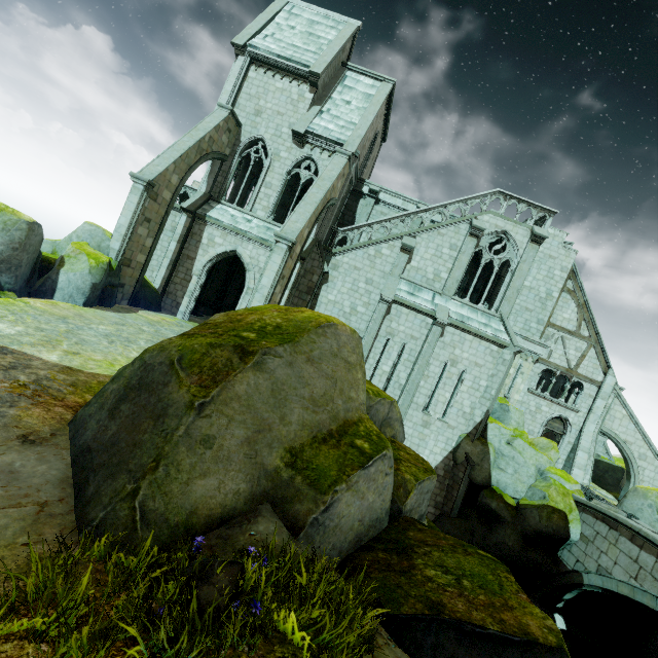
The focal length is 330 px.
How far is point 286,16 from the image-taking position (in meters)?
20.3

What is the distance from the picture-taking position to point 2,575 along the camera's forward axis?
9.60 feet

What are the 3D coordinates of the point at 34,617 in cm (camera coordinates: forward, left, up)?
(266, 238, -233)

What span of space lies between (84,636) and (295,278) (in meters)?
16.2

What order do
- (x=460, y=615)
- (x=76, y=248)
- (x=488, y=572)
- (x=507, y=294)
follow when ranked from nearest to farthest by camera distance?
(x=460, y=615)
(x=488, y=572)
(x=76, y=248)
(x=507, y=294)

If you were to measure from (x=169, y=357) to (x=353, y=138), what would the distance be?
696 inches

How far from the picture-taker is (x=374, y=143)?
24.1 meters

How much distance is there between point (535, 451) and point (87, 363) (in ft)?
61.8

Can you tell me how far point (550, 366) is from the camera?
21.4m

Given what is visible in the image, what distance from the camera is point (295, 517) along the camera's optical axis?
15.3 feet

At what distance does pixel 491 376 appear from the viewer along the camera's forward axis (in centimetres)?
1759

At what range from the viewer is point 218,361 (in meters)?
5.48

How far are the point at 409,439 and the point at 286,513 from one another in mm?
14498

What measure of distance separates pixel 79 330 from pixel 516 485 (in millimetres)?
19280

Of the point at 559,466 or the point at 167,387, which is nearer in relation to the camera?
the point at 167,387

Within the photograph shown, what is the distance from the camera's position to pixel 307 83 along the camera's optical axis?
18.9m

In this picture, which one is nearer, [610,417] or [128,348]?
[128,348]

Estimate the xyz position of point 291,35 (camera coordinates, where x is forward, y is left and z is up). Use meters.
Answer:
(19.67, 2.24, 17.55)

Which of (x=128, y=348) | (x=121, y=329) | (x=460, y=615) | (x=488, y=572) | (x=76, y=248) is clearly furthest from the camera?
(x=76, y=248)

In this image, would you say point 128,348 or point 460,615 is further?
point 128,348

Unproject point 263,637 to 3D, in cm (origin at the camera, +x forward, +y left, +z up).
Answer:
(274, 54, -257)

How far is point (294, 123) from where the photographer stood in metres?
19.0

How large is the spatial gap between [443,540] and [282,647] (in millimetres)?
4322
